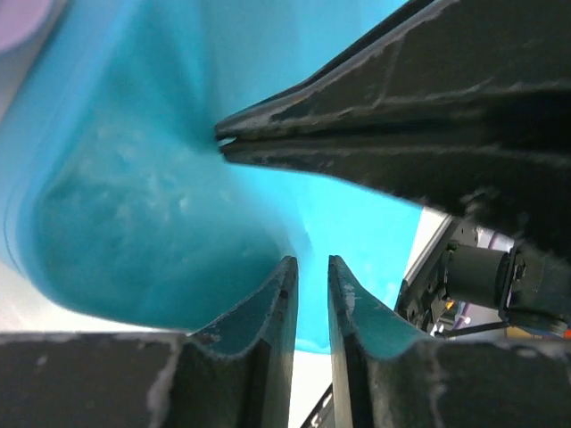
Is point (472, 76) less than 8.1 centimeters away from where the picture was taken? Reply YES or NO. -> YES.
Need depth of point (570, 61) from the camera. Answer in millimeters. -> Approximately 46 millimeters.
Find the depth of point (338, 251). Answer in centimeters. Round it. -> Approximately 17 centimeters.
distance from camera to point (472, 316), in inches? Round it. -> Approximately 18 inches.
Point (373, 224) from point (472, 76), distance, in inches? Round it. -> Approximately 5 inches.
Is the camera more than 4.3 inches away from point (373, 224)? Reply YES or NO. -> YES.
